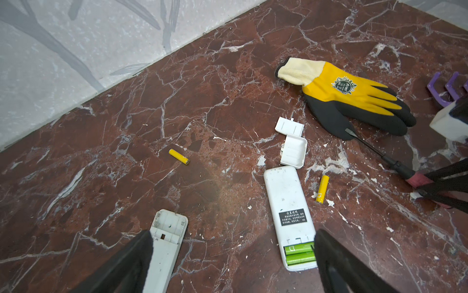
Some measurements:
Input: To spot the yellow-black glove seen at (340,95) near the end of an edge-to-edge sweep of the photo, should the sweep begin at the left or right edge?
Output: left
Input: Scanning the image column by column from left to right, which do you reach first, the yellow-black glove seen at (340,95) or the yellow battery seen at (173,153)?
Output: the yellow battery
